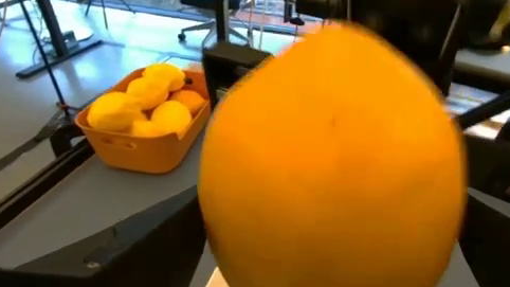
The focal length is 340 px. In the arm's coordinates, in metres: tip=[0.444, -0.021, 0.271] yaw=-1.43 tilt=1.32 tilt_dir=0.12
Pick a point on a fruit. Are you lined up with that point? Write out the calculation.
Fruit: pixel (332, 178)
Going straight down, the gripper lands at: (333, 203)
Gap right in the image ≈ -0.007 m
Gap up in the image ≈ -0.026 m, ignoring height (the point only appears above the landing spot because of the viewpoint)
Image right, in the arm's axes = (cos(yaw), sin(yaw)) = (cos(-1.43), sin(-1.43)) = (0.140, -0.990)
Image up, in the arm's axes = (-sin(yaw), cos(yaw)) = (0.990, 0.140)
Move = gap right × image right + gap up × image up = -0.007 × (0.140, -0.990) + (-0.026) × (0.990, 0.140) = (-0.027, 0.003) m
Goal = tip + move = (0.444, -0.021) + (-0.027, 0.003) = (0.417, -0.018) m
Length of the move = √((-0.027)² + 0.003²) = 0.027 m
Lined up (within 0.02 m)? 0.027 ≥ 0.02, so no
